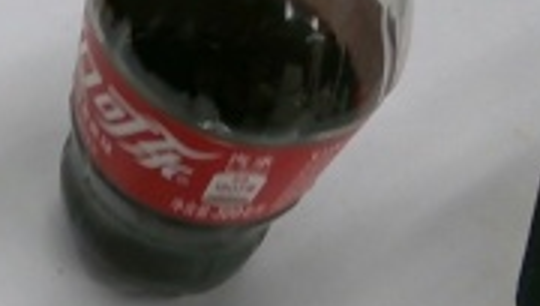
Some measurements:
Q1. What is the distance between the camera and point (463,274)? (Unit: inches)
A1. 9.3 in

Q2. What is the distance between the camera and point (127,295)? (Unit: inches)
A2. 7.5 in

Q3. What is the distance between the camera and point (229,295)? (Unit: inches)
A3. 8.0 in

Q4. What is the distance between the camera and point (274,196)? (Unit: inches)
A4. 5.3 in

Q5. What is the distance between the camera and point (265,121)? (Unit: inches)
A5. 4.5 in

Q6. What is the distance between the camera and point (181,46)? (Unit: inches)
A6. 4.5 in

